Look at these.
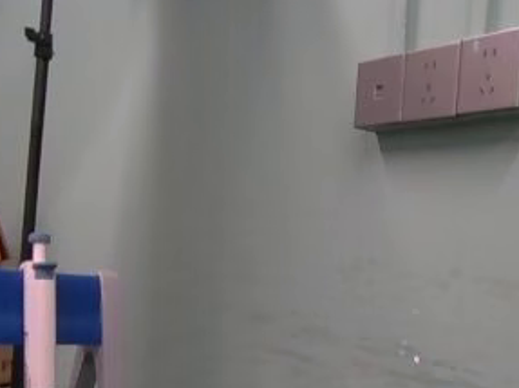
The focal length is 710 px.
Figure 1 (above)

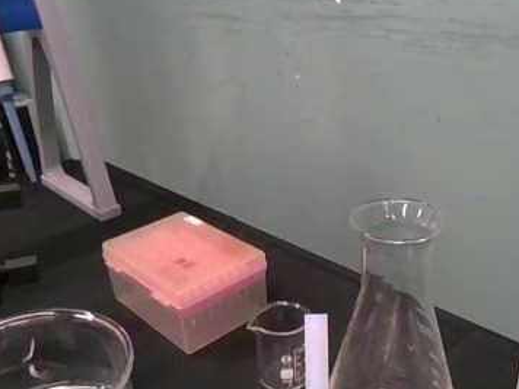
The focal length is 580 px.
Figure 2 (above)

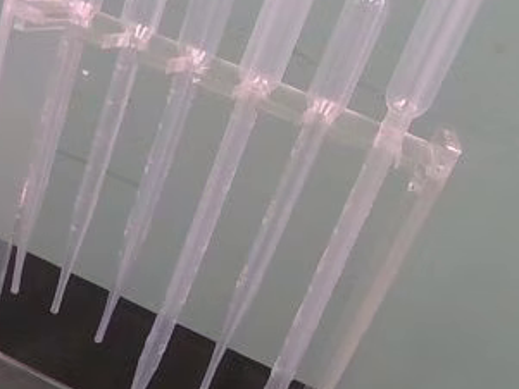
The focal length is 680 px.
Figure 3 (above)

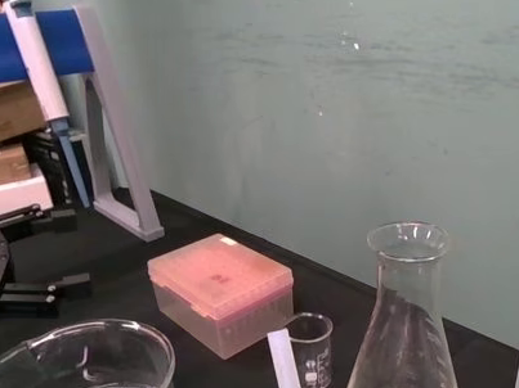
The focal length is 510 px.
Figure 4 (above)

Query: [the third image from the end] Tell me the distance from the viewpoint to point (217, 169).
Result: 1.14 m
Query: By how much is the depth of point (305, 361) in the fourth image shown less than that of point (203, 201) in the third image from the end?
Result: 0.85 m
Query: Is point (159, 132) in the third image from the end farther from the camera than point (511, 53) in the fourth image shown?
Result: yep
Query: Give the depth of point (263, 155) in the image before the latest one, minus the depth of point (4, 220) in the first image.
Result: -1.75 m
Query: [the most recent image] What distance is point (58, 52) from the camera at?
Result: 0.61 m
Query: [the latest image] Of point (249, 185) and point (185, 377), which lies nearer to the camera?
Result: point (185, 377)
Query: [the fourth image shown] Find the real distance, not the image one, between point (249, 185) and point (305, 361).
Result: 0.78 m
